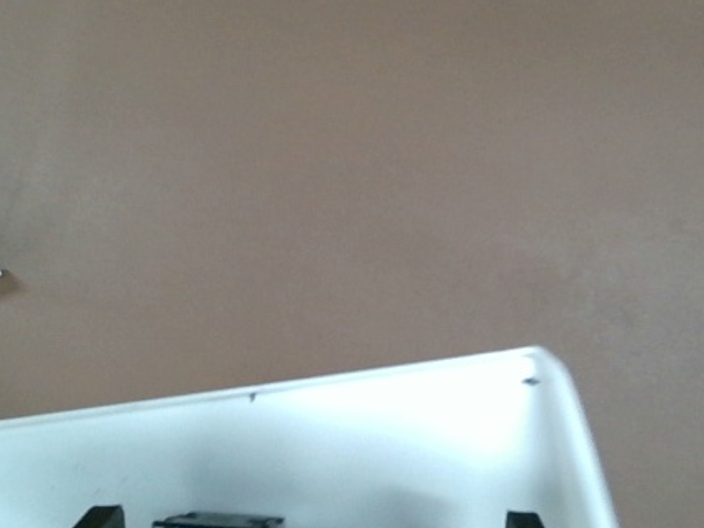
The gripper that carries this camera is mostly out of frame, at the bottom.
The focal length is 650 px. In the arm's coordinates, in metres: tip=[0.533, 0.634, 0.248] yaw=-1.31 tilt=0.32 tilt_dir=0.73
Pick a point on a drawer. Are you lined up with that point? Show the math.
Drawer: at (409, 452)
Where the gripper would land: (350, 497)
Gap right in the image ≈ 0.020 m
Gap up in the image ≈ 0.014 m
Image right, in the arm's axes = (cos(yaw), sin(yaw)) = (cos(-1.31), sin(-1.31)) = (0.258, -0.966)
Image up, in the arm's axes = (-sin(yaw), cos(yaw)) = (0.966, 0.258)
Move = gap right × image right + gap up × image up = 0.020 × (0.258, -0.966) + 0.014 × (0.966, 0.258) = (0.019, -0.016) m
New position = tip + move = (0.533, 0.634) + (0.019, -0.016) = (0.552, 0.618) m
Length of the move = √(0.019² + (-0.016)²) = 0.025 m
Lined up (within 0.02 m)? 0.025 ≥ 0.02, so no
